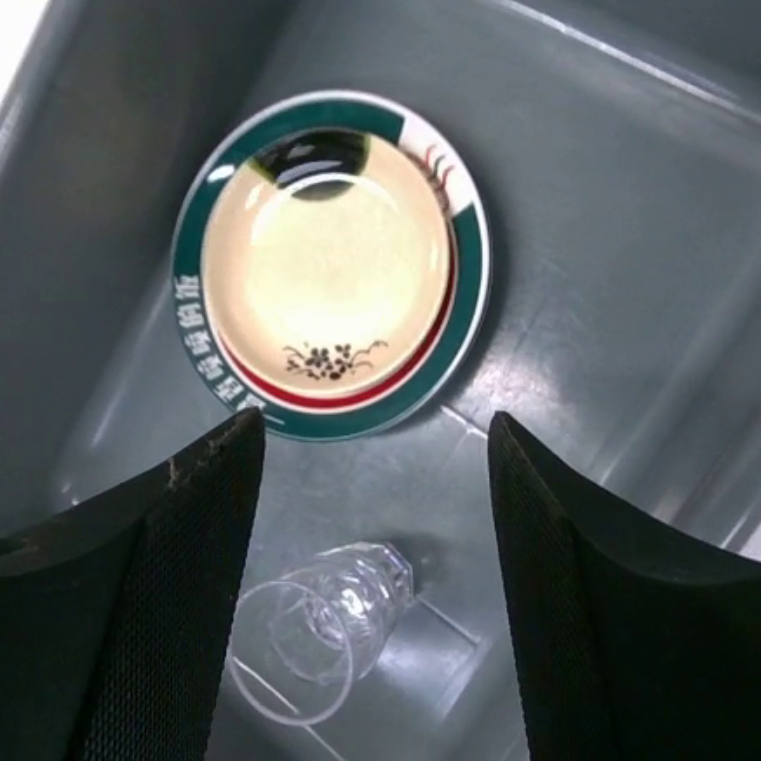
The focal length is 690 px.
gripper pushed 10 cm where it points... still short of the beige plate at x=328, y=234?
Yes.
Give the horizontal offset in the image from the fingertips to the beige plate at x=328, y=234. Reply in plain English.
The TCP must translate sideways to align with the beige plate at x=328, y=234, by 38 mm to the left.
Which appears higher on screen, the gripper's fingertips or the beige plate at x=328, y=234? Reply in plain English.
The beige plate at x=328, y=234 is higher in the 2D image.
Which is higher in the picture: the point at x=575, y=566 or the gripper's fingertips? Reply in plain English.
In the picture, the gripper's fingertips appear higher than the point at x=575, y=566.
